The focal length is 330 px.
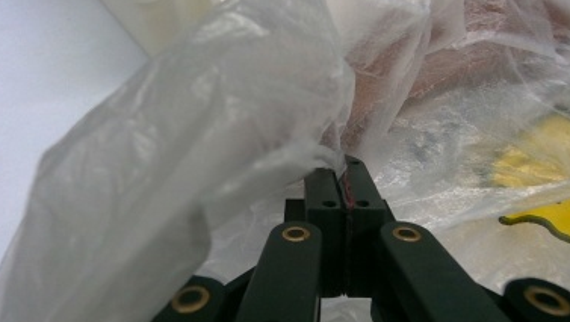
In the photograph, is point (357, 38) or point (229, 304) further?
point (357, 38)

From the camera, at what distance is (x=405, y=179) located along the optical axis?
0.554ft

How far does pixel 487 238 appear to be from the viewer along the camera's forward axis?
0.156m

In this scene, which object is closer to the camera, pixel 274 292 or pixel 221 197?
pixel 274 292

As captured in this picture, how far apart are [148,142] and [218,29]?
0.198ft

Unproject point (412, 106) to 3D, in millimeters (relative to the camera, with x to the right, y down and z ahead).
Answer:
(72, -31, 182)

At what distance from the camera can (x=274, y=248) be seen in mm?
68

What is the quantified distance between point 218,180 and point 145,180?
0.027 m

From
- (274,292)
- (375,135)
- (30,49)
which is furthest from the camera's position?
(30,49)

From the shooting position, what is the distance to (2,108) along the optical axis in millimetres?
177

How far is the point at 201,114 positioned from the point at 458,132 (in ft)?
0.449

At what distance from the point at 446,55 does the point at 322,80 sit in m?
0.088

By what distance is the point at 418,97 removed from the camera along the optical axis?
18.3 centimetres

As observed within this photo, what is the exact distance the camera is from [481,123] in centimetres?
18.1

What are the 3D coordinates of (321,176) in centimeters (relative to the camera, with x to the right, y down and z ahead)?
(1.1, 0.5, 10.1)

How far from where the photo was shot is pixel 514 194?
6.51 inches

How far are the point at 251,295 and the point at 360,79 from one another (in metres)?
0.138

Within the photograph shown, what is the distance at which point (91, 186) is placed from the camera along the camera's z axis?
133mm

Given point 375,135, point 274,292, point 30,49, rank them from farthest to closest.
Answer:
point 30,49
point 375,135
point 274,292

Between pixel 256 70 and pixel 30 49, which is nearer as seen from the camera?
pixel 256 70

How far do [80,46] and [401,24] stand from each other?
0.623 ft

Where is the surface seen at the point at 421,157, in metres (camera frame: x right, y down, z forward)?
(0.073, -0.002, 0.173)

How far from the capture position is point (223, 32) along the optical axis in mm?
151
